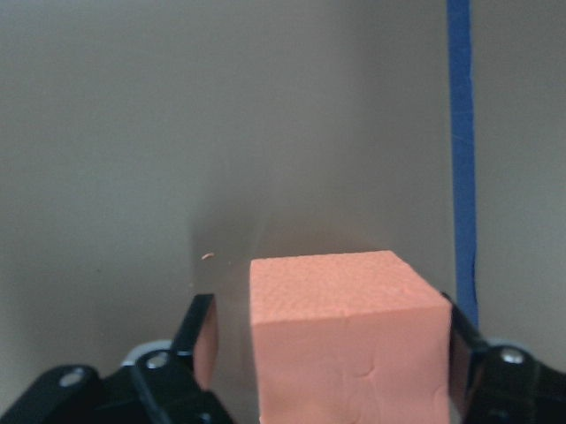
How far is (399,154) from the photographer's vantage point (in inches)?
6.79

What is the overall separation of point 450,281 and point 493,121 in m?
0.071

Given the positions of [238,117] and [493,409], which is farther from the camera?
[238,117]

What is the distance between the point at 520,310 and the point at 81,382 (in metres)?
0.180

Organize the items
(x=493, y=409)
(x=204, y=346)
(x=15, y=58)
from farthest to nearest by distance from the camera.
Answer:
(x=15, y=58)
(x=204, y=346)
(x=493, y=409)

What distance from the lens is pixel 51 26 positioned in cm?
15.4

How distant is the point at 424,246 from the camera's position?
0.591ft

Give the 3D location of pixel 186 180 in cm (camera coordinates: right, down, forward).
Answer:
(-4.2, -1.2, 16.8)

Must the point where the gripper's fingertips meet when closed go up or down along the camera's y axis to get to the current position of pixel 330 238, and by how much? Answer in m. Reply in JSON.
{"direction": "up", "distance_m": 0.027}

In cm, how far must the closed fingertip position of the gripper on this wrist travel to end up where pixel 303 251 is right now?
2.8

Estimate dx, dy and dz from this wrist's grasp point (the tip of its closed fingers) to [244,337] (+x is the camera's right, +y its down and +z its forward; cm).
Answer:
(-3.1, 1.7, 2.2)

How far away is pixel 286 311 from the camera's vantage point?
0.124 metres

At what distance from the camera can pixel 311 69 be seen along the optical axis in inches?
6.45

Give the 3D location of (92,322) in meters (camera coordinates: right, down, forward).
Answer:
(-0.084, 0.048, 0.175)

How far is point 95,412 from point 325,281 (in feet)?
0.266

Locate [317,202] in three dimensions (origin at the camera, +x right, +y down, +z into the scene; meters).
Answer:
(0.011, -0.003, 0.173)

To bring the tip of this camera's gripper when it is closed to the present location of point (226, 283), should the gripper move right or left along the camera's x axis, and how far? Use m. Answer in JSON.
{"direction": "left", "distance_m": 0.038}

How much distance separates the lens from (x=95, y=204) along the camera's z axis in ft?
0.547

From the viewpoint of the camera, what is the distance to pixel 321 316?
0.120 m

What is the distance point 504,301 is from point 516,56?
10.6 cm

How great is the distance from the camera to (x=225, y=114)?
6.47 inches

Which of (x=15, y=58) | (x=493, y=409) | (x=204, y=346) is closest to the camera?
(x=493, y=409)

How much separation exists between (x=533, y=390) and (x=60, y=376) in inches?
4.28

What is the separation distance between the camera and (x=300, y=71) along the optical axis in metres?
0.164

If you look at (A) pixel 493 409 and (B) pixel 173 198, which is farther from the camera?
(B) pixel 173 198
